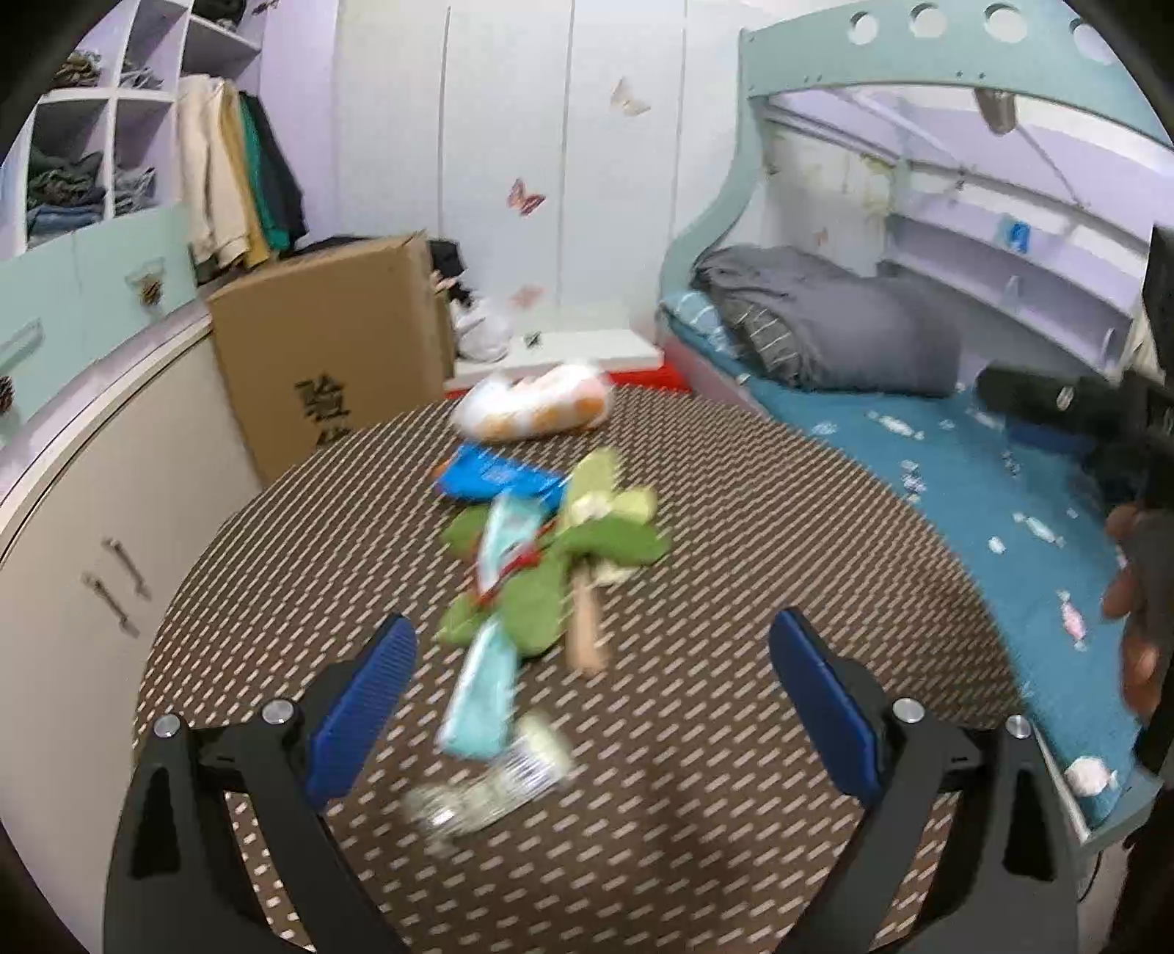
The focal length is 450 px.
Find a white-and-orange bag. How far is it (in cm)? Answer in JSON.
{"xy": [533, 408], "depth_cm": 34.2}
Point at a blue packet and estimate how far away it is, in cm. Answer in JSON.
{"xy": [492, 478], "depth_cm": 29.8}
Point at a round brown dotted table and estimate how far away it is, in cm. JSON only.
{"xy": [734, 734], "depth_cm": 17.4}
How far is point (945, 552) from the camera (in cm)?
25.9
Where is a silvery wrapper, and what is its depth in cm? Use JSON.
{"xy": [500, 786], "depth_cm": 15.2}
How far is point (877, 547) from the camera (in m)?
0.267
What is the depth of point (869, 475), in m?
0.336
